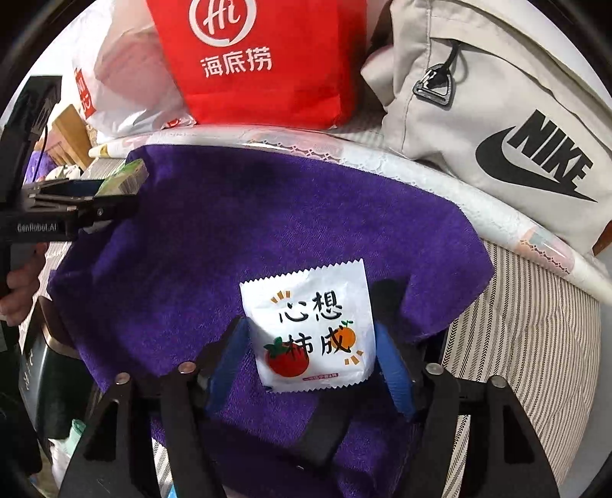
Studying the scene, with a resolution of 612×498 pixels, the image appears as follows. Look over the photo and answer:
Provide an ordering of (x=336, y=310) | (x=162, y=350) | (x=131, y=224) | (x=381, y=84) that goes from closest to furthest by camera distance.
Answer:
(x=336, y=310) → (x=162, y=350) → (x=381, y=84) → (x=131, y=224)

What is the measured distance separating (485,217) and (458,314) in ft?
0.301

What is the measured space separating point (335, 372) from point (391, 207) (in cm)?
10.9

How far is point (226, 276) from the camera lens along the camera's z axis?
6.25 inches

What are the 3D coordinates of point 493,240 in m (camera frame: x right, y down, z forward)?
(0.154, -0.018, 0.155)

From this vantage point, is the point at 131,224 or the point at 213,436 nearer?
the point at 213,436

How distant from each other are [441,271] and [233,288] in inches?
5.31

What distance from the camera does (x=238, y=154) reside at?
0.578 ft

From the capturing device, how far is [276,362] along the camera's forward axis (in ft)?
0.356

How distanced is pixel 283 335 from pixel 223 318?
58mm

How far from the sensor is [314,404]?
11.8 centimetres

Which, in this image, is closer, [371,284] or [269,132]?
[371,284]

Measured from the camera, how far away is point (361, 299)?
11.0 cm

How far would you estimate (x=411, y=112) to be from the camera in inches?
5.90

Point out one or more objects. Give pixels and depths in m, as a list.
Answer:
- white sachet (310,330): 0.108 m

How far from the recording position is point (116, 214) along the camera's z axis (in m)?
0.126

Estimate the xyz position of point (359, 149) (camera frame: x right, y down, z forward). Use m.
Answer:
(0.037, -0.086, 0.165)

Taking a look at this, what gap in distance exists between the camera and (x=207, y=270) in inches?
6.39
